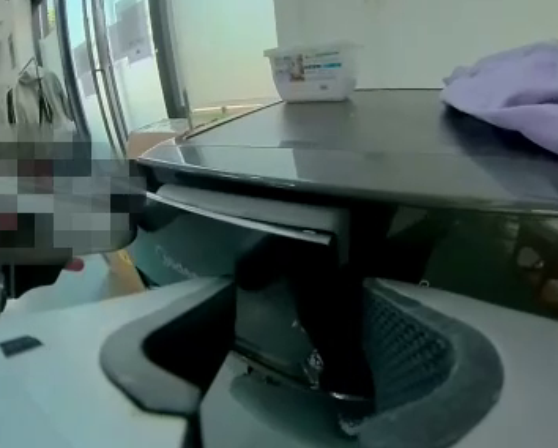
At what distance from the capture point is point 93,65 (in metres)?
1.50

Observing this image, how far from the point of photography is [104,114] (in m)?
1.75

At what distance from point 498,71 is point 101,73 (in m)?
2.46

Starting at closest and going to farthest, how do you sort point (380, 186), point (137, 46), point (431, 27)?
point (380, 186) → point (431, 27) → point (137, 46)

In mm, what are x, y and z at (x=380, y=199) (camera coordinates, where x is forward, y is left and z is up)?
(95, -43, 9)

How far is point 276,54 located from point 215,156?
0.964 feet

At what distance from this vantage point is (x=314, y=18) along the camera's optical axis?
0.64m

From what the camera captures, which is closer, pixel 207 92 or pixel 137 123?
pixel 207 92

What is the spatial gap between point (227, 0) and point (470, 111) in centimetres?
138.7

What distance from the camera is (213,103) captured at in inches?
51.25

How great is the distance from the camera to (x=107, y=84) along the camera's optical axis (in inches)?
61.21

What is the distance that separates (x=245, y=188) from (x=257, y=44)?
1.22 meters

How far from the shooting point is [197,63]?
1184mm

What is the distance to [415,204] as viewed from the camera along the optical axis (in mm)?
89

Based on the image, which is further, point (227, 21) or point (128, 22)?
point (128, 22)

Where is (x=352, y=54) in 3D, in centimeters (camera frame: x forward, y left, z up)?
(27.3, -10.6, 24.1)

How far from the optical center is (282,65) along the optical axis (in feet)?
1.08
